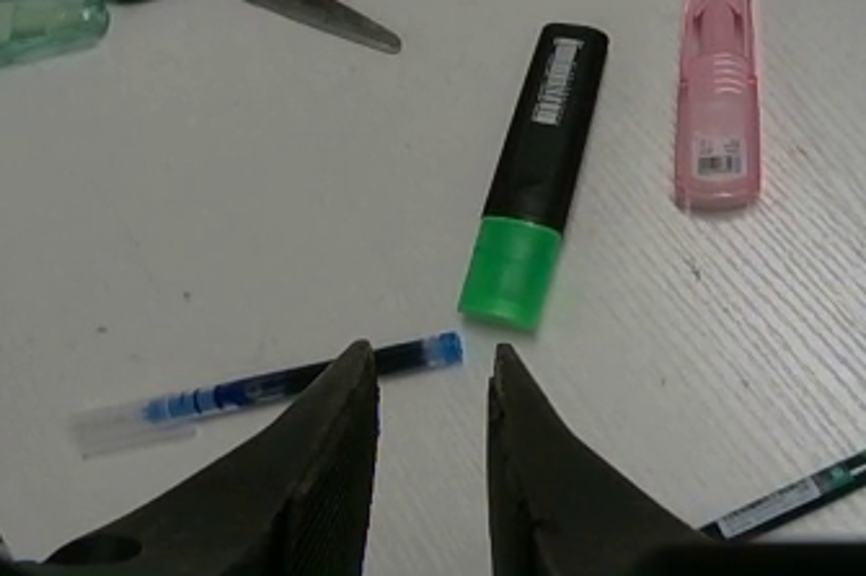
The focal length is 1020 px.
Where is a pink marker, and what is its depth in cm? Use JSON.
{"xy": [717, 122], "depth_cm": 31.8}
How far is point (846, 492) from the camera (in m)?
0.287
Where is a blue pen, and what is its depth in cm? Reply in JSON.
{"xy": [125, 427], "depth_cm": 35.4}
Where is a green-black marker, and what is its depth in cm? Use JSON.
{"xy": [528, 207], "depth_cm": 32.5}
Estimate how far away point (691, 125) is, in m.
0.321
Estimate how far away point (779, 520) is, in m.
0.290
